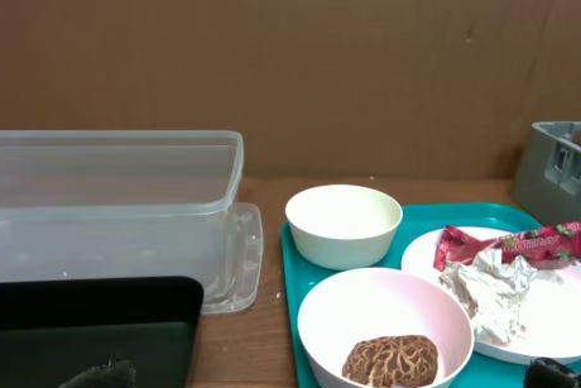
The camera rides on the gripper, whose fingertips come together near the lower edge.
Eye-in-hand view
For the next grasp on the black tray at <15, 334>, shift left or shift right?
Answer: Left, that's it.
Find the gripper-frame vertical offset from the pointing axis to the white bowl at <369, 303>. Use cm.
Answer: It's 12.1 cm down.
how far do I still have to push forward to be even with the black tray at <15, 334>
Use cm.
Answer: Around 17.9 cm forward.
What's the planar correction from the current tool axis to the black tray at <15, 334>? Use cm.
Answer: Move 24.7 cm left and 14.3 cm down.
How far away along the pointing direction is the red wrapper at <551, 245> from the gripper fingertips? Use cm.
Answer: Close to 23.9 cm.
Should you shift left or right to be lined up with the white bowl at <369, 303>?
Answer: I'm going with right.
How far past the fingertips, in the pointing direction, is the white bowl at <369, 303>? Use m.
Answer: The white bowl at <369, 303> is 0.190 m ahead.
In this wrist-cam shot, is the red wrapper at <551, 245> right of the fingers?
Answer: Yes
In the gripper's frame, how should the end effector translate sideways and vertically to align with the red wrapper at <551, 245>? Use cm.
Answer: Go 19.1 cm right and 9.6 cm down.
